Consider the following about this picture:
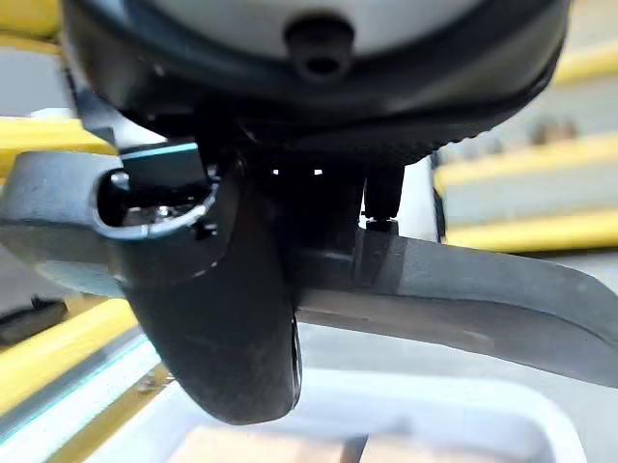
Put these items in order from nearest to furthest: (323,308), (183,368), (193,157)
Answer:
(193,157) < (183,368) < (323,308)

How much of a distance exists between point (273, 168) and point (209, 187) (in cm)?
3.1

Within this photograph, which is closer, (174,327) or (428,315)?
(174,327)

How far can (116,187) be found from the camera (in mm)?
71

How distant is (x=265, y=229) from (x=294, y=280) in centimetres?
3.1

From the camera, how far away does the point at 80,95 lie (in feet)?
0.207

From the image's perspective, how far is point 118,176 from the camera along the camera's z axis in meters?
0.071

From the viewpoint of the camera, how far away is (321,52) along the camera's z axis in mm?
51

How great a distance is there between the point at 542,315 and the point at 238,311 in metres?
0.102

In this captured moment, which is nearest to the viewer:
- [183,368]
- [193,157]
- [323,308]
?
[193,157]

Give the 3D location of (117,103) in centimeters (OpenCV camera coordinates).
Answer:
(-4.0, -2.9, 6.2)

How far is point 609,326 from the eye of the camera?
101 millimetres

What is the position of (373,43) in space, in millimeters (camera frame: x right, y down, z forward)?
(11, -33, 50)

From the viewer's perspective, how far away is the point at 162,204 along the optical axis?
6.8 cm

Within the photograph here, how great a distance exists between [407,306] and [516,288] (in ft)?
0.126

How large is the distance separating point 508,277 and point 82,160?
155 millimetres

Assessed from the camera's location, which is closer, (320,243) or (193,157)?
(193,157)

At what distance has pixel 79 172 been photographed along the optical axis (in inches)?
3.89

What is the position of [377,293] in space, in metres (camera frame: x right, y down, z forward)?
(0.024, 0.019, 0.102)

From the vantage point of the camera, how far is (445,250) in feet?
0.359

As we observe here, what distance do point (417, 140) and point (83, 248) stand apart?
0.108 meters

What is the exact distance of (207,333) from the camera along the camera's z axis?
0.079 m

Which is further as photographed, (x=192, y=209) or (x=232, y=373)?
(x=232, y=373)
